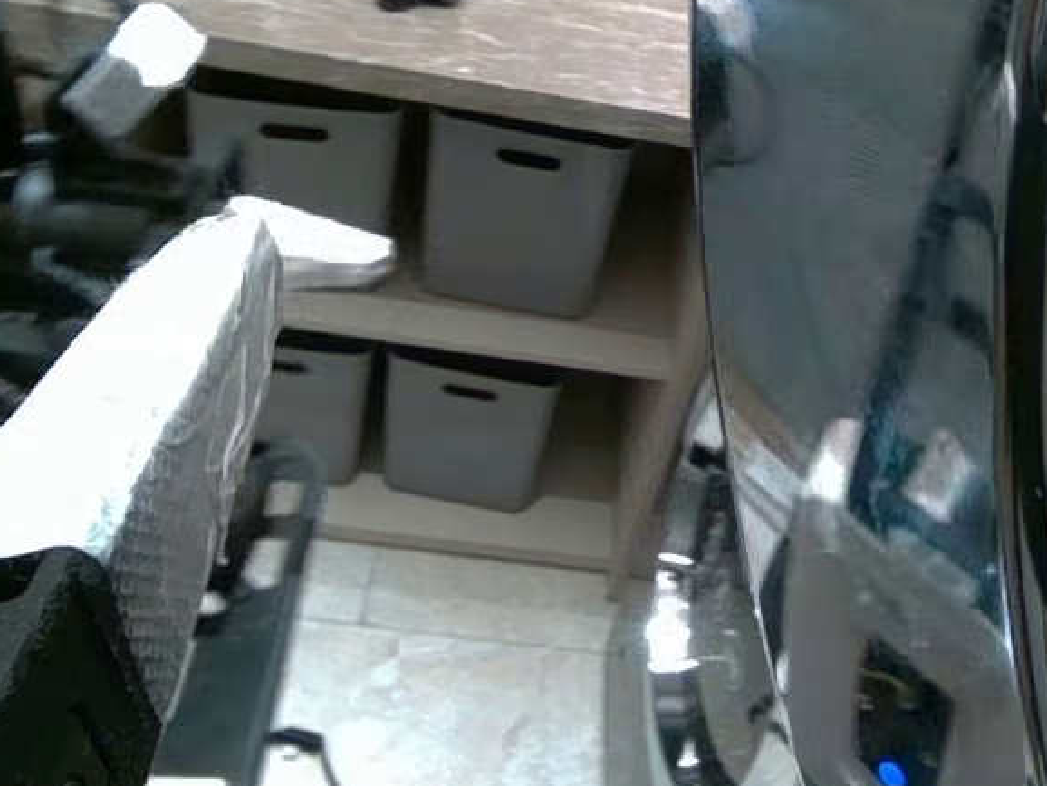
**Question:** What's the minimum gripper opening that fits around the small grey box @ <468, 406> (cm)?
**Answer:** 23.5 centimeters

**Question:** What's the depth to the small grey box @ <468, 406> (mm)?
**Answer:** 1718 millimeters

